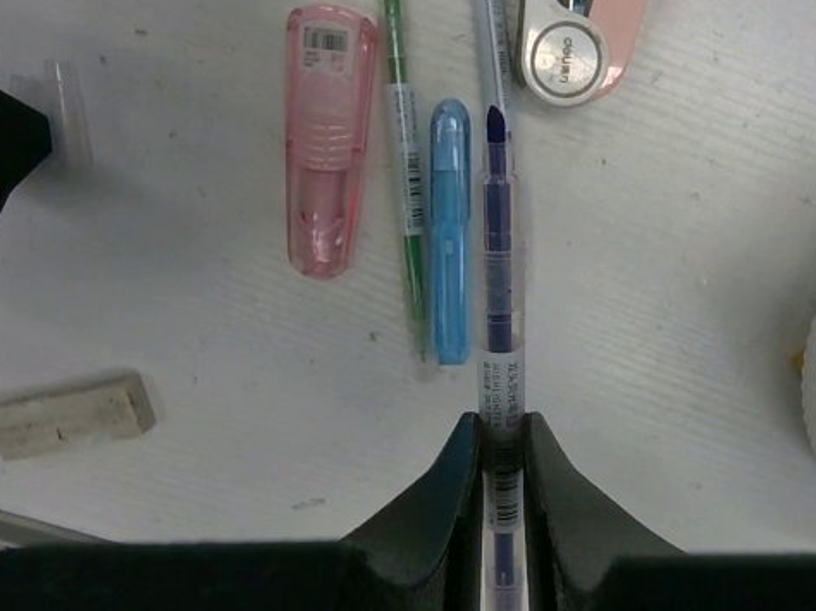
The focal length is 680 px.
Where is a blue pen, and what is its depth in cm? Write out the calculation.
Location: (450, 188)
Edge pixels: (451, 100), (451, 364)
Apparent size = 364 − 100 = 264 px
Physical size ≈ 8.4 cm
Distance = focal length × physical size / apparent size = 680 × 8.4 / 264 = 21.6 cm
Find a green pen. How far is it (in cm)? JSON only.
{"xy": [400, 93], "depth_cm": 21.5}
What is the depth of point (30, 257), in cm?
23.2
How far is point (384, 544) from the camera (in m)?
0.079
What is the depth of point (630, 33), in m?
0.197
